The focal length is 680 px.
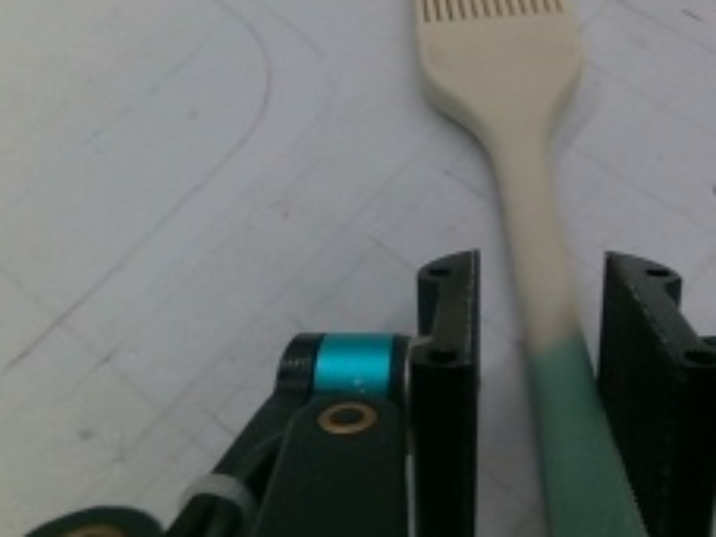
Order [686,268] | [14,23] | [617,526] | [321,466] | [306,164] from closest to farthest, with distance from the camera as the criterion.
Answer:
1. [321,466]
2. [617,526]
3. [686,268]
4. [306,164]
5. [14,23]

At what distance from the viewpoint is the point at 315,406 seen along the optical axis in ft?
0.238

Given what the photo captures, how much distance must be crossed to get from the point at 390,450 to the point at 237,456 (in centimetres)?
1.8

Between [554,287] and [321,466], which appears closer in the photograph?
[321,466]

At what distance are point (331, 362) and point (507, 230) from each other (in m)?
0.052

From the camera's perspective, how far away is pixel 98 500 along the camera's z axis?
0.110 metres

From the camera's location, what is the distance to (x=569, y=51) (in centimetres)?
13.2

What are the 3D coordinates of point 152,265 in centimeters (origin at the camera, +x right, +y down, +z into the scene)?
(-3.5, 0.0, 12.8)

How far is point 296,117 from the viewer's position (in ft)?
0.455

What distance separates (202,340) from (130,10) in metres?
0.080

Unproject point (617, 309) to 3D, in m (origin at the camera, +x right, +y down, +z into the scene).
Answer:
(0.034, 0.005, 0.084)

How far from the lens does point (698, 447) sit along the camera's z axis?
66 mm

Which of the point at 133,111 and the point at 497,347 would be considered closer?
the point at 497,347

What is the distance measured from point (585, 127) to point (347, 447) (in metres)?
0.090

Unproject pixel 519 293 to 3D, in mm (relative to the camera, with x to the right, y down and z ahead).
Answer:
(28, 4, 114)

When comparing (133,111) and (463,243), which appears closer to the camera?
(463,243)

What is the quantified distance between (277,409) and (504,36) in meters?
0.093

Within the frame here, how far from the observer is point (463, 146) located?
0.429 feet

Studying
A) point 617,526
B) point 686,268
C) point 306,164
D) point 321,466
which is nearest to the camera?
point 321,466

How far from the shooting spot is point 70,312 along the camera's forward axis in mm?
126

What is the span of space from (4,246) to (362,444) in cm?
9.5

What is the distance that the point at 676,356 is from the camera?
0.217 feet

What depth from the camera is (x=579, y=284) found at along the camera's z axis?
11.5 cm
